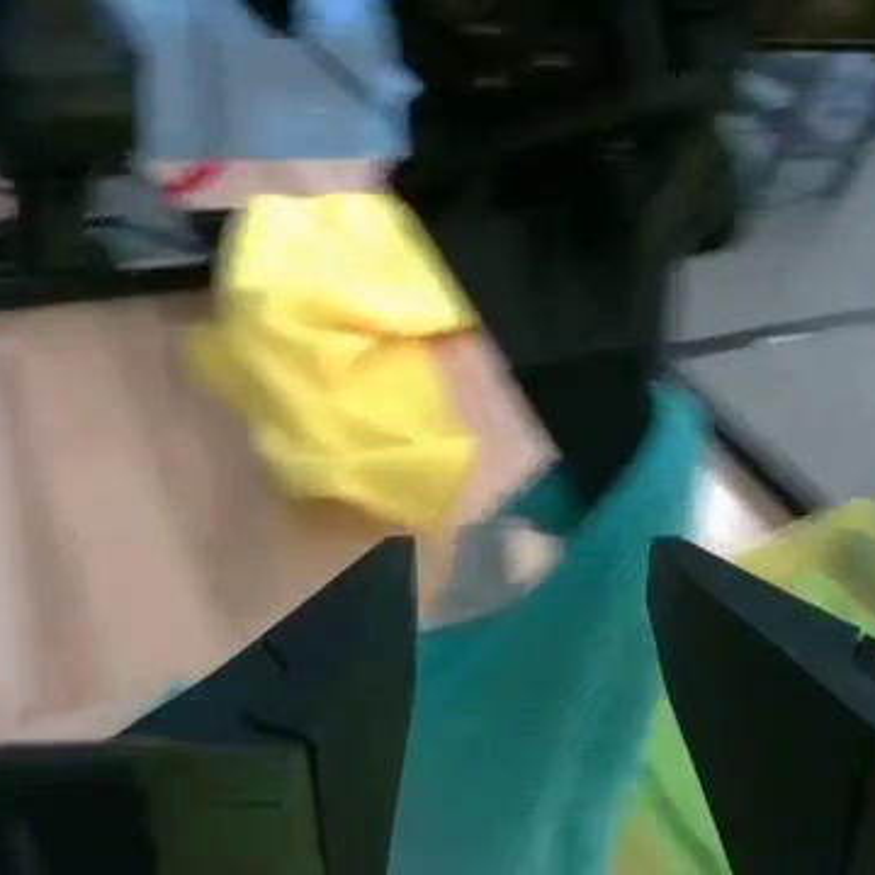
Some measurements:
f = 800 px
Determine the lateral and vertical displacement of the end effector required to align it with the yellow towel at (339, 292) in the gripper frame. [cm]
It's 10.3 cm left and 3.8 cm down.

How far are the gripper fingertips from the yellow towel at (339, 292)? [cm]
Approximately 43.8 cm.

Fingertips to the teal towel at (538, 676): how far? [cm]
Estimated at 5.3 cm.

